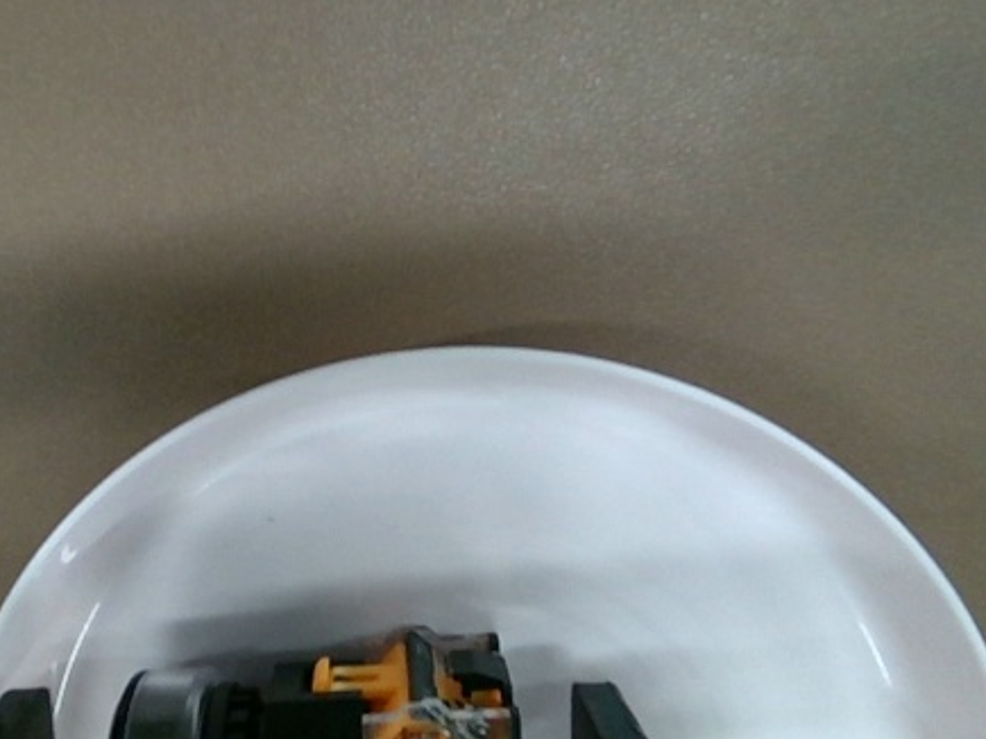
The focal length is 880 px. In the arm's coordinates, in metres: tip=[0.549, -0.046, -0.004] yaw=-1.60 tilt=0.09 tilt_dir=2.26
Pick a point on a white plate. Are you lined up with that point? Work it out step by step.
White plate: at (649, 538)
Going straight down, the gripper lands at: (312, 701)
Error right in the picture ≈ 0.060 m
Error up in the picture ≈ 0.034 m
Picture right, in the arm's axes = (cos(yaw), sin(yaw)) = (cos(-1.60), sin(-1.60)) = (-0.029, -1.000)
Picture up, in the arm's axes = (-sin(yaw), cos(yaw)) = (1.000, -0.029)
Move = error right × picture right + error up × picture up = 0.060 × (-0.029, -1.000) + 0.034 × (1.000, -0.029) = (0.032, -0.061) m
Target = tip + move = (0.549, -0.046) + (0.032, -0.061) = (0.581, -0.107) m
Distance to move = √(0.032² + (-0.061)²) = 0.069 m
Lined up (within 0.02 m)? 0.069 ≥ 0.02, so no
